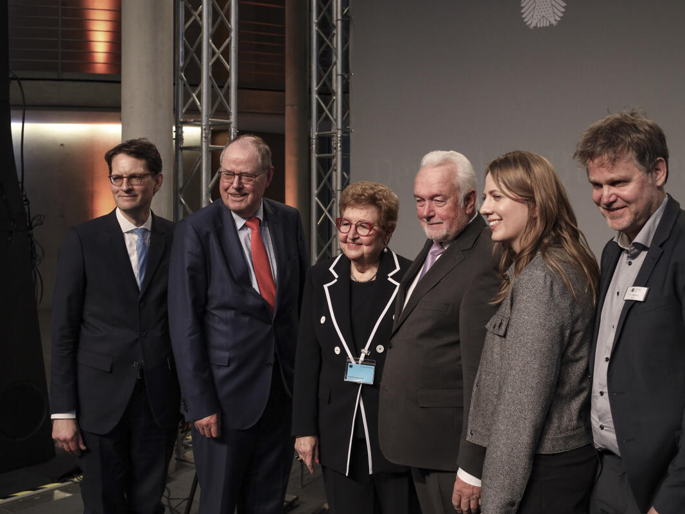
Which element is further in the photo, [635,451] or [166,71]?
[166,71]

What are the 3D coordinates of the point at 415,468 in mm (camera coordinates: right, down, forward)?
(213, 618, 2016)

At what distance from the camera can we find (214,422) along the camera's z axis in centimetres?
244

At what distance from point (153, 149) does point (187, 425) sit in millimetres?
1131

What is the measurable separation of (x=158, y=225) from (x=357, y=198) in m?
0.95

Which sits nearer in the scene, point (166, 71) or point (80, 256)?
point (80, 256)

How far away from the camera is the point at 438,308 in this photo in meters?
1.94

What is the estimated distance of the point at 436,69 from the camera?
16.9 ft

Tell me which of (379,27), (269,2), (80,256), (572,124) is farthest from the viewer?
(269,2)

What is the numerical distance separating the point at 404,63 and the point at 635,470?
168 inches

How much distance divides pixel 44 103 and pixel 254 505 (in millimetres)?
9104

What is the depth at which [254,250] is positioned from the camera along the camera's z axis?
2.59 m

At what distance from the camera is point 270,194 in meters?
13.8

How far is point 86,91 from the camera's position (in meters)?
10.2

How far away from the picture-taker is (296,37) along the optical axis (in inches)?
424

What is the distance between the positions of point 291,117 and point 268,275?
8.52 metres

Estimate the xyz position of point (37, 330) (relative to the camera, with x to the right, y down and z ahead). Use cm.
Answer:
(-190, 46, 423)

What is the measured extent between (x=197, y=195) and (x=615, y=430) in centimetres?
1201

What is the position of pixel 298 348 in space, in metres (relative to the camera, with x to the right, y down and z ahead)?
(-0.15, 0.31, 2.35)

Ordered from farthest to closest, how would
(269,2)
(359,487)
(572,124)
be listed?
(269,2) > (572,124) > (359,487)

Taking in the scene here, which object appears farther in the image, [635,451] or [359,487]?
[359,487]

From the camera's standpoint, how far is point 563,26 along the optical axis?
458 centimetres

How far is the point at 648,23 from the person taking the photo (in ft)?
14.1
